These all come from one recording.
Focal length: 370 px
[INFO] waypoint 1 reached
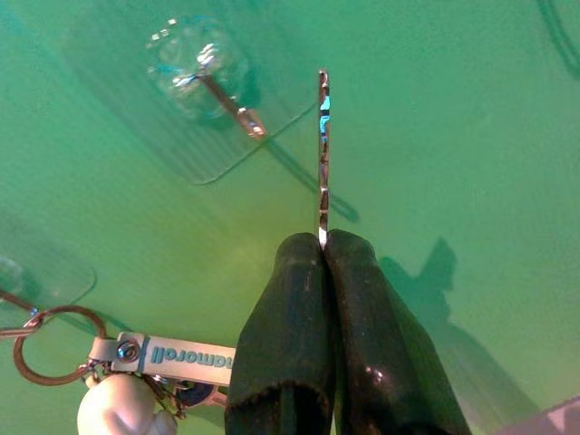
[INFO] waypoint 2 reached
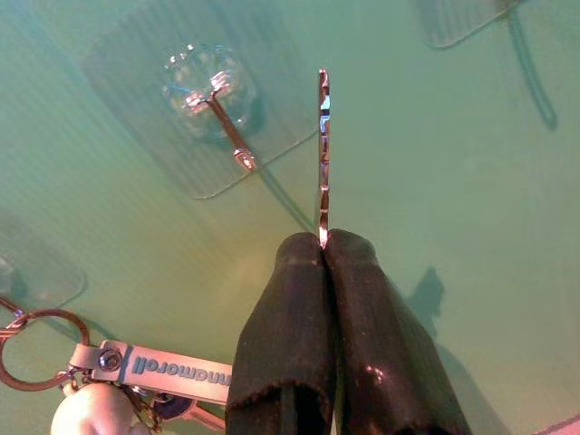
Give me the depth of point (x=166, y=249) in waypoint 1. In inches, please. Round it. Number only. 5
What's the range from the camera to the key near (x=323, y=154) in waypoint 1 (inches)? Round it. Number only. 4
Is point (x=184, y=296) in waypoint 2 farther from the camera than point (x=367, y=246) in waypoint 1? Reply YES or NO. YES
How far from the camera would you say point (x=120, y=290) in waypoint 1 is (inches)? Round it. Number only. 6
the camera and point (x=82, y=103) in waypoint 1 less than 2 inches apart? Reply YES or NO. NO
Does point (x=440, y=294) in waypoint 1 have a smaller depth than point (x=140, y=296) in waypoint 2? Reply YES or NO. NO
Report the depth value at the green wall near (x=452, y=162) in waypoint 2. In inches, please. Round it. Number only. 5
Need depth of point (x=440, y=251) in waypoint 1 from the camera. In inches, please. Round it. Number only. 6
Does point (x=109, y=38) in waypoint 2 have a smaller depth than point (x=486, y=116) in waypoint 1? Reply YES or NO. YES
